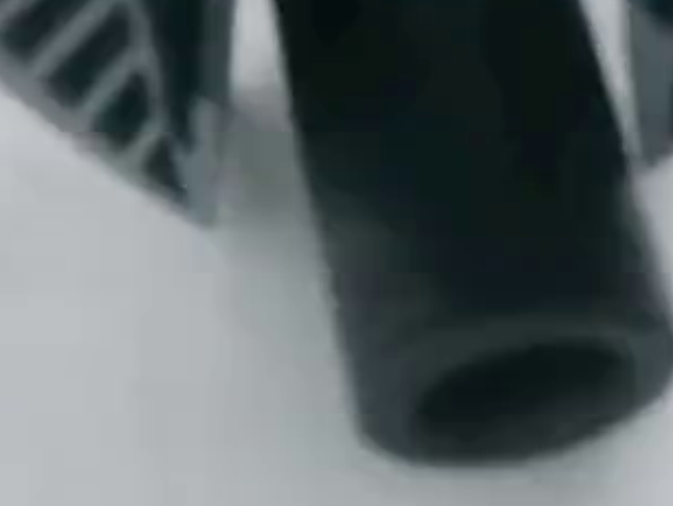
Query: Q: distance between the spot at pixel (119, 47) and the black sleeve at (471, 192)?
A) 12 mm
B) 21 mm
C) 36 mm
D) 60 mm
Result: C
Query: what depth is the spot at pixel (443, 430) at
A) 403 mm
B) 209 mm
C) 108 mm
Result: C
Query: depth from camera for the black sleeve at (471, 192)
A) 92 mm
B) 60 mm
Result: A
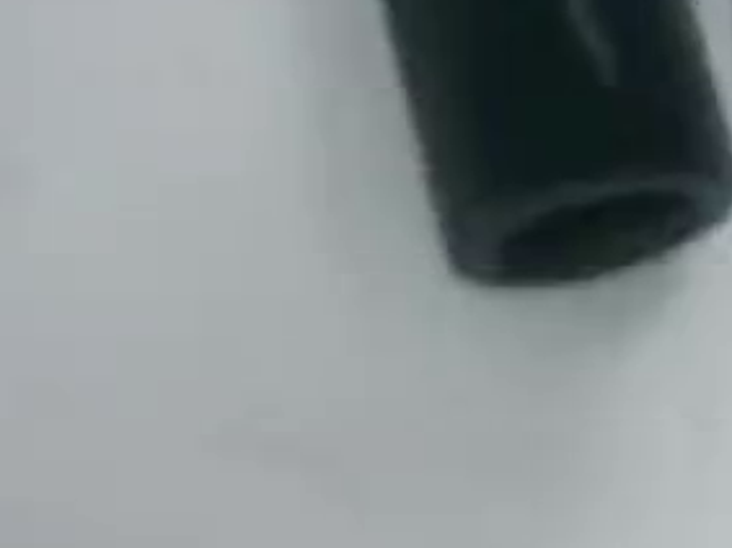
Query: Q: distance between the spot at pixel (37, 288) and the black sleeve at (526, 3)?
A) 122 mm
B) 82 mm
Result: B
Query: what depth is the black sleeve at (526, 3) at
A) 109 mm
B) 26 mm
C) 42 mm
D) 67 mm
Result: A
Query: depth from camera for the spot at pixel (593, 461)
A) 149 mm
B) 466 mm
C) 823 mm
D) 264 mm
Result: A
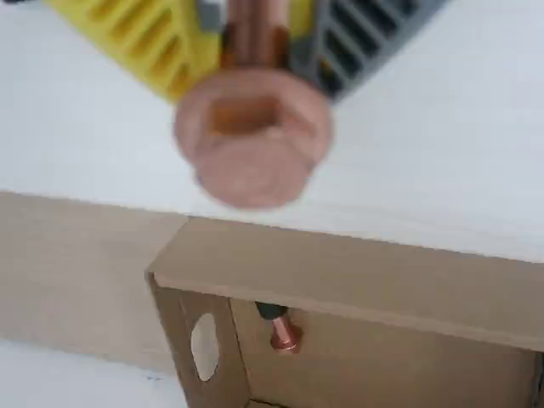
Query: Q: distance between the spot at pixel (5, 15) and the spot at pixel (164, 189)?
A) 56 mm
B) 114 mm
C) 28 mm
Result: B
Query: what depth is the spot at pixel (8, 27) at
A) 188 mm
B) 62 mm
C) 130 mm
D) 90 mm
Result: A
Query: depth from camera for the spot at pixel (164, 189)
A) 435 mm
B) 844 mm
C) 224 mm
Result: C
